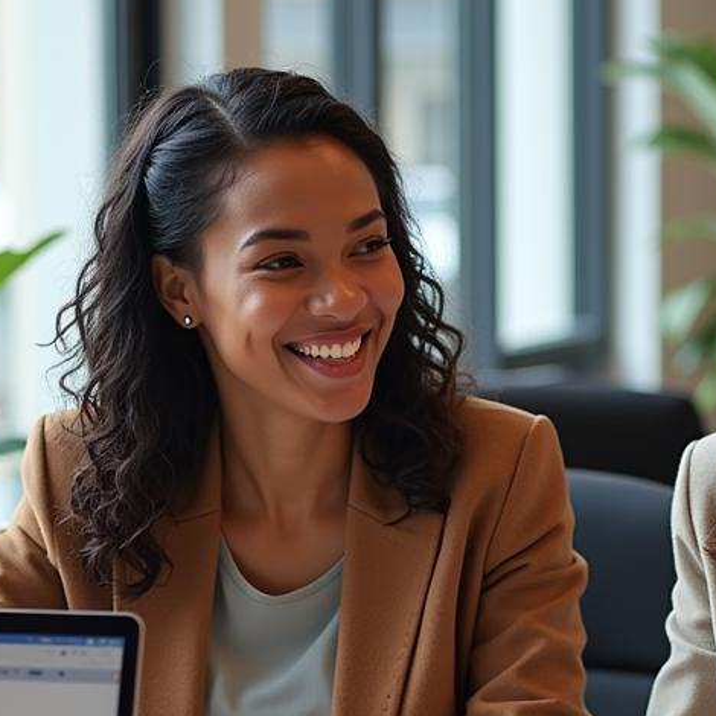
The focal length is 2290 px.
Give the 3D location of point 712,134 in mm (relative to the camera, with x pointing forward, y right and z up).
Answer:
(6658, 1005, 631)

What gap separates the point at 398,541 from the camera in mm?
2144

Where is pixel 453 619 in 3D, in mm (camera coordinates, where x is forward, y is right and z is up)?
(2112, 88, -241)

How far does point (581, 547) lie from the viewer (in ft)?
8.58

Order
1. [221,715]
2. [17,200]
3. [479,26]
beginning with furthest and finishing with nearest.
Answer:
[479,26] > [17,200] > [221,715]

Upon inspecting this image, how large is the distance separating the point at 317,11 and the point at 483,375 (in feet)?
6.14

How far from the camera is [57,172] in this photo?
4.71m

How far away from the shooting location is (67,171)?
185 inches

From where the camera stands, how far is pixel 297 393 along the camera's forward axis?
2.20 m

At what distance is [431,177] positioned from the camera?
21.1 ft

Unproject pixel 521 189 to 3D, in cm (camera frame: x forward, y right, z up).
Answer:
(669, 47, 48)

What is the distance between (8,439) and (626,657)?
1140 mm

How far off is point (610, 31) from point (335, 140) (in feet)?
14.9

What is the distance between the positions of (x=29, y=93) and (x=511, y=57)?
2.27 meters

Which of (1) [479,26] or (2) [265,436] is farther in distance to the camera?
(1) [479,26]

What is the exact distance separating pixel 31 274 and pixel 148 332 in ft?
10.2

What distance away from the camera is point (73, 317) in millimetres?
2427

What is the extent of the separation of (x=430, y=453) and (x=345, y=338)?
5.4 inches

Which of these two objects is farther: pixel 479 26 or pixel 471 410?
pixel 479 26

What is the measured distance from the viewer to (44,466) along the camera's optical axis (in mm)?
2251

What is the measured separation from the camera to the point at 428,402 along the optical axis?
7.30 ft

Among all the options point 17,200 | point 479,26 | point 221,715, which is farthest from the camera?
point 479,26

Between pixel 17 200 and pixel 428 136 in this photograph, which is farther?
pixel 428 136
